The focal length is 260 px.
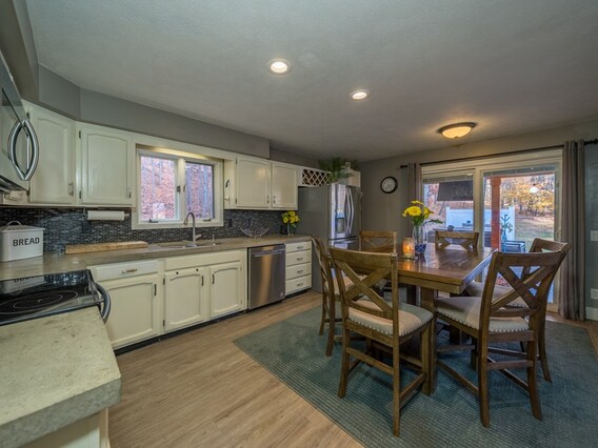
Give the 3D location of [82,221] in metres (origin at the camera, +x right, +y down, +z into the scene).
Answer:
(-2.10, -0.03, 2.41)

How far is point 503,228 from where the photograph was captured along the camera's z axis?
3867 mm

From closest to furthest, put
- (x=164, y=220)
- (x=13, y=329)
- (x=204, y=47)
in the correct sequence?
1. (x=13, y=329)
2. (x=204, y=47)
3. (x=164, y=220)

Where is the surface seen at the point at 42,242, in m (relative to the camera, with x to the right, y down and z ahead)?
(-2.11, 0.15, 2.03)

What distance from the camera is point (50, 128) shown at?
1983mm

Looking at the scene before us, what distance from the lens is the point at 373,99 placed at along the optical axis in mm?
2517

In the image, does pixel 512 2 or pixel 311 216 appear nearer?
pixel 512 2

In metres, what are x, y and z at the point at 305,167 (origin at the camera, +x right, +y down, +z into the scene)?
(0.10, -0.97, 4.49)

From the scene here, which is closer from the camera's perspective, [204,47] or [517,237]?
[204,47]

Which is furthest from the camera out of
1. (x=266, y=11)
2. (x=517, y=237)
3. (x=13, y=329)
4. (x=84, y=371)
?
(x=517, y=237)

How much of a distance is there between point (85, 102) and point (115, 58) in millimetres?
700

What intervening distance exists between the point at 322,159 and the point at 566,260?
12.0ft

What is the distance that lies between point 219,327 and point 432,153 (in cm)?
414

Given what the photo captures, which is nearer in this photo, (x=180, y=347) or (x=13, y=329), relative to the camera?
(x=13, y=329)

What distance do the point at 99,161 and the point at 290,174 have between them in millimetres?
2527

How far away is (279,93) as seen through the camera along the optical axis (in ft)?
7.69

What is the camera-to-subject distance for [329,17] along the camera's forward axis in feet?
4.87

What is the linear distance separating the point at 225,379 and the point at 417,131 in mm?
3504

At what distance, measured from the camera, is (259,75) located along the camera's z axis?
2041 millimetres

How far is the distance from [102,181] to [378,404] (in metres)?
2.87

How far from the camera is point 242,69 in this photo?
1961mm

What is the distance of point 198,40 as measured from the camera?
5.37ft

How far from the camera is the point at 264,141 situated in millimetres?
3709
